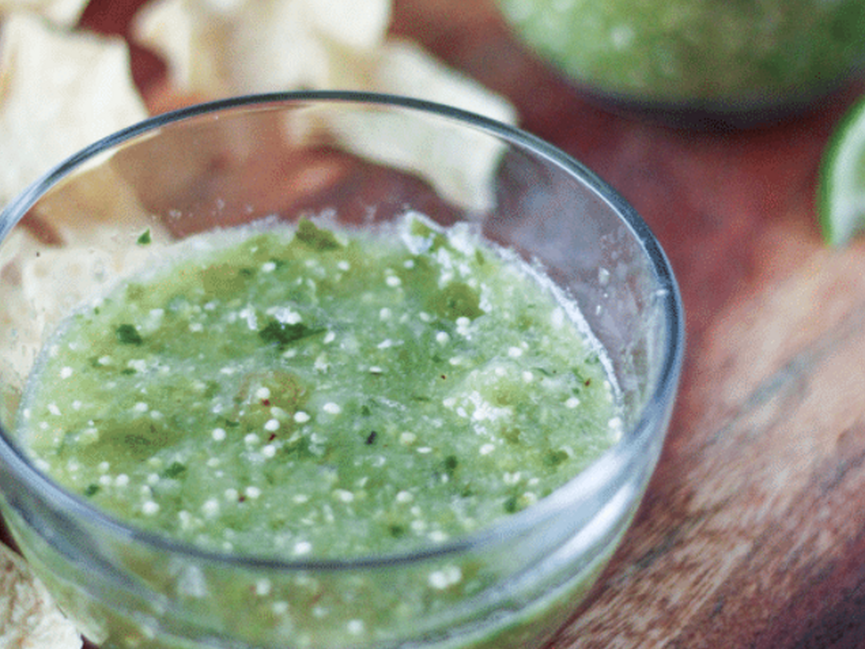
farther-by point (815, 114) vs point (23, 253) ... 9cm
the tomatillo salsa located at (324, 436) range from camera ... 28cm
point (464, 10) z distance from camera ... 42cm
